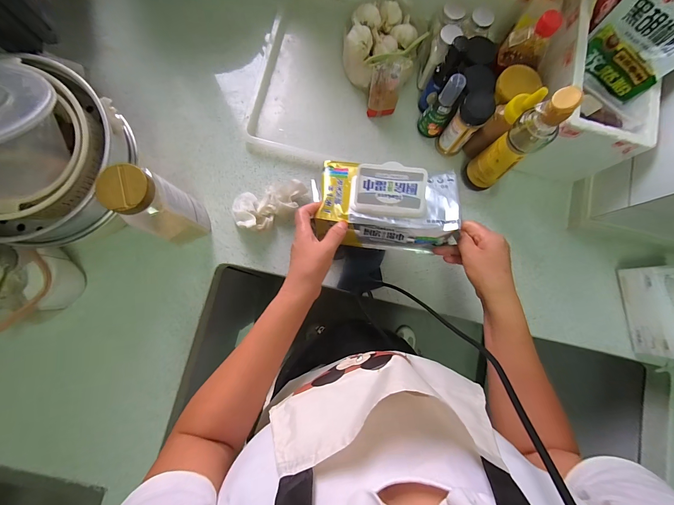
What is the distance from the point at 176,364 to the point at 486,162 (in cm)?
66.4

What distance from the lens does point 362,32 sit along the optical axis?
0.546 m

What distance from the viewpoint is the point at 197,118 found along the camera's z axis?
1.979ft

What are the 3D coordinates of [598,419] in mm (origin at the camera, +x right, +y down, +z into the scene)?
(679, 433, 757)

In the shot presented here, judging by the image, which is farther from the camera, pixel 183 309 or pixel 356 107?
pixel 356 107

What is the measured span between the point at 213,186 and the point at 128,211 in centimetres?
22.0

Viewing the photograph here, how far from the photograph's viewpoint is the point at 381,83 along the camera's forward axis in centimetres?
55.3

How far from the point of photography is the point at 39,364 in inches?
20.82

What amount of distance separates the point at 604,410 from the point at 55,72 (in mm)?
1298

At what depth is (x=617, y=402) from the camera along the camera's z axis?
71.7 centimetres

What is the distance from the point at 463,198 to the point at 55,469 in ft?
2.919

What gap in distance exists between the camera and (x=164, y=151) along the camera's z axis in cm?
59.1

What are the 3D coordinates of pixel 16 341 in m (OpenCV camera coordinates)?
(-0.573, 0.159, 0.522)

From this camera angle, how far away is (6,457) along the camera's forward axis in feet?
1.652

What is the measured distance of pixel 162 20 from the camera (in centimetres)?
61.7

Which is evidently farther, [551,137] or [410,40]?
[410,40]

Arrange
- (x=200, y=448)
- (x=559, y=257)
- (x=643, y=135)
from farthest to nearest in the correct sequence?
1. (x=559, y=257)
2. (x=643, y=135)
3. (x=200, y=448)

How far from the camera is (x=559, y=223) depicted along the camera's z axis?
608 millimetres

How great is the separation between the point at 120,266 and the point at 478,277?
0.619 meters

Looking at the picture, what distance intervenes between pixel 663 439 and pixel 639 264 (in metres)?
0.341

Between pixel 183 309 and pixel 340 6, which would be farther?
pixel 340 6

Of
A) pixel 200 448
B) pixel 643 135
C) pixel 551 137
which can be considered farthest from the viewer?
pixel 643 135

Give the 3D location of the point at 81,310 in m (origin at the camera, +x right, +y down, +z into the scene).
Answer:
(-0.471, 0.107, 0.539)
